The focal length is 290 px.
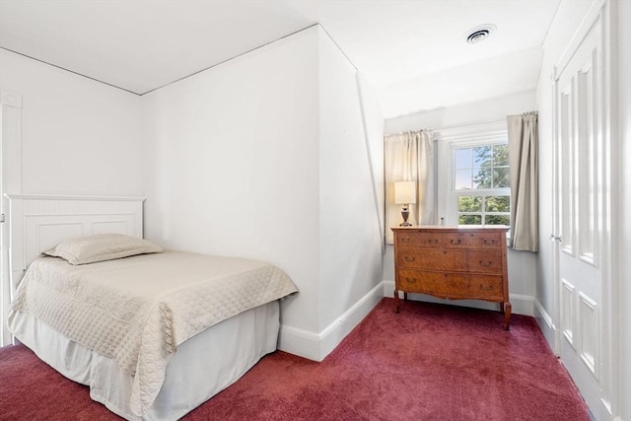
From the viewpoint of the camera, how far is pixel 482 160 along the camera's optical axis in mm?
3145

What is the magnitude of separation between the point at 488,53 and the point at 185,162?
9.59 feet

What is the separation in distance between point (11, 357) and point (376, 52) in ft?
12.1

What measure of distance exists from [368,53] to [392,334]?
94.4 inches

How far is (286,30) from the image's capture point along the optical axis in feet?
6.93

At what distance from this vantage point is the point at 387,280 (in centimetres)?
344

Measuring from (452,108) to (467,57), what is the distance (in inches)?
27.2

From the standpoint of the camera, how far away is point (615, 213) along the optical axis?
1213 mm

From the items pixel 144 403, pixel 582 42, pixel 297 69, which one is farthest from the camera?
pixel 297 69

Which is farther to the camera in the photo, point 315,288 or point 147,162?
point 147,162

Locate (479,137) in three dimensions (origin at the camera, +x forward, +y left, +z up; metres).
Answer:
(3.09, -1.78, 0.79)

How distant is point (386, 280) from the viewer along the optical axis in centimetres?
344

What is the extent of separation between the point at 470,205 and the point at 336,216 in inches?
71.0

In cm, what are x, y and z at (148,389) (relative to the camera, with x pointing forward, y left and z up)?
(129, 75, -81)

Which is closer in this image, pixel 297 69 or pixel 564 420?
pixel 564 420

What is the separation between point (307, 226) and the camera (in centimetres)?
209

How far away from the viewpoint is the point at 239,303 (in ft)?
5.84

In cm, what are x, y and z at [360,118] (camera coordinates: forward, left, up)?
(279, -44, 90)

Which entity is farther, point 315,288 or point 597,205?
point 315,288

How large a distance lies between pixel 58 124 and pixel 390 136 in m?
3.34

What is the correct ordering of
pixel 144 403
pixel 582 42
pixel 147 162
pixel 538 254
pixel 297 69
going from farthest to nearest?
pixel 147 162 > pixel 538 254 > pixel 297 69 > pixel 582 42 > pixel 144 403

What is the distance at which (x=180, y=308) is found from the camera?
1452mm

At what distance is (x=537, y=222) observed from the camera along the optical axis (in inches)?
105
